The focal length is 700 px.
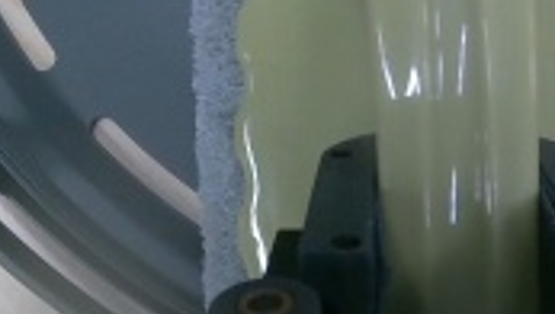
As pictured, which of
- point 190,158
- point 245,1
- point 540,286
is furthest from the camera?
point 190,158

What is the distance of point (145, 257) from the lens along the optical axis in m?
0.221

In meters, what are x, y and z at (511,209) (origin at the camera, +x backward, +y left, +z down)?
(-0.085, -0.030, 0.007)

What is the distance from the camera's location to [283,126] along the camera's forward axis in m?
0.122

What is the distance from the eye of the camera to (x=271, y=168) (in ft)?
0.419

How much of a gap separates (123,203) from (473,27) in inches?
6.12

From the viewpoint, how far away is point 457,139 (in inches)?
3.35

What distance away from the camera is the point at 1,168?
0.722ft

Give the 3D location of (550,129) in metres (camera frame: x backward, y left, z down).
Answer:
(-0.114, -0.047, -0.005)

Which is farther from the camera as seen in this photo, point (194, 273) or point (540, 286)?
point (194, 273)

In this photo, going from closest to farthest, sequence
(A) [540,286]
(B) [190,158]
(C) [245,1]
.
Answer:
(A) [540,286] → (C) [245,1] → (B) [190,158]

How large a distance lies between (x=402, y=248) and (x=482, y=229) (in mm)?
10

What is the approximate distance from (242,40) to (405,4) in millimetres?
40

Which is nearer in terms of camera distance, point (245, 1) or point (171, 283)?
point (245, 1)

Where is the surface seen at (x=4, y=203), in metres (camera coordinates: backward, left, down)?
(-0.220, 0.079, 0.014)

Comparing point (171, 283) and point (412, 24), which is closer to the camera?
point (412, 24)

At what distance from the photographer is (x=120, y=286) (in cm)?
22.2

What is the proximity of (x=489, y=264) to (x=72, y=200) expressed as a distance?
0.534 ft

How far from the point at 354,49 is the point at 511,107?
30 mm

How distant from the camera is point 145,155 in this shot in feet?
0.717

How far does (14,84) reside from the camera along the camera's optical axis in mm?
222

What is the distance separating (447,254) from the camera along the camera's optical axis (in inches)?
3.35

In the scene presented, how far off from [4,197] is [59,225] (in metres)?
0.018
